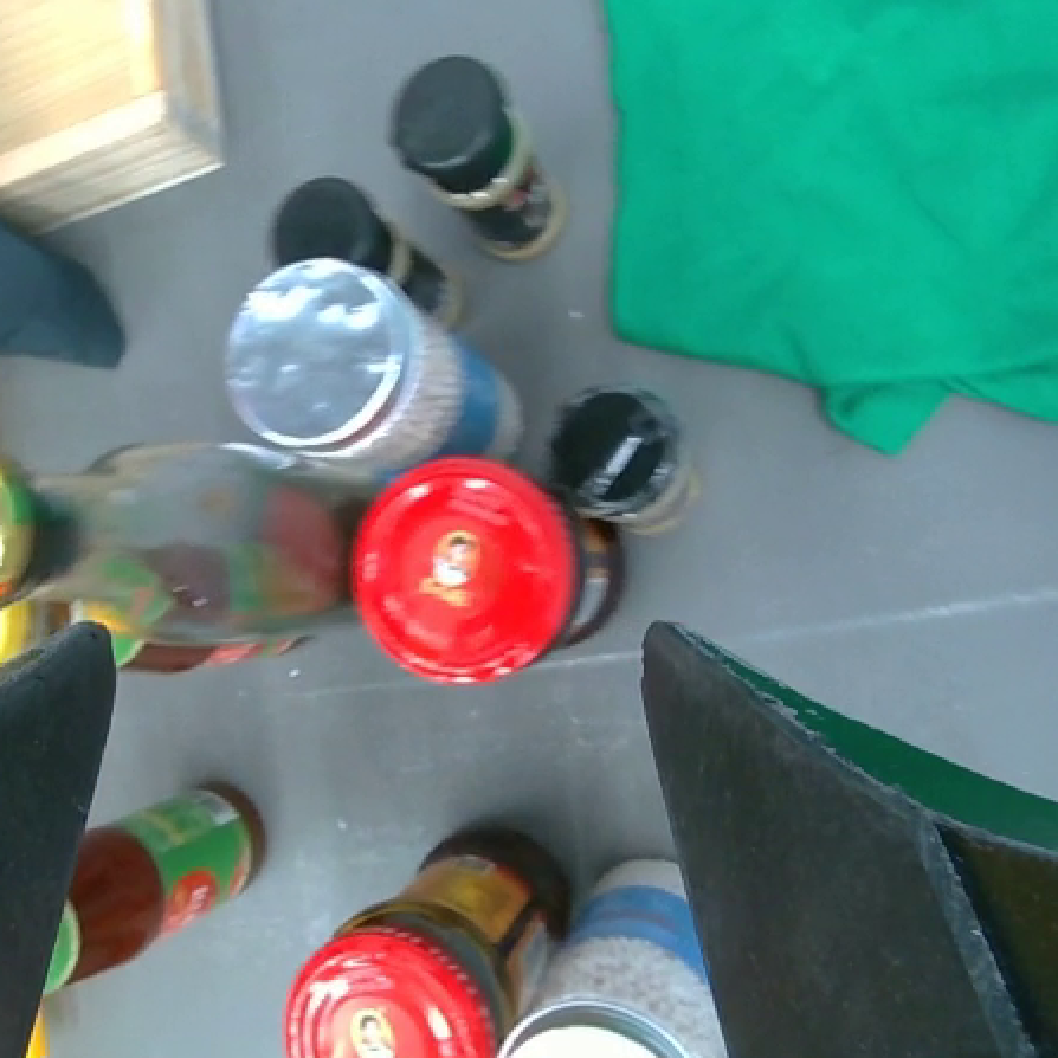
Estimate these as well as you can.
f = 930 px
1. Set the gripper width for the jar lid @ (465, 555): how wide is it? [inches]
Approximately 2.6 in.
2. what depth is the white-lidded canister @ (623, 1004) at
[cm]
Close to 24.6 cm.
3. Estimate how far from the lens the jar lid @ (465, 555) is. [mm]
268 mm.
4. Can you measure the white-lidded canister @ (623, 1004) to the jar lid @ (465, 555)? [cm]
They're about 12.8 cm apart.
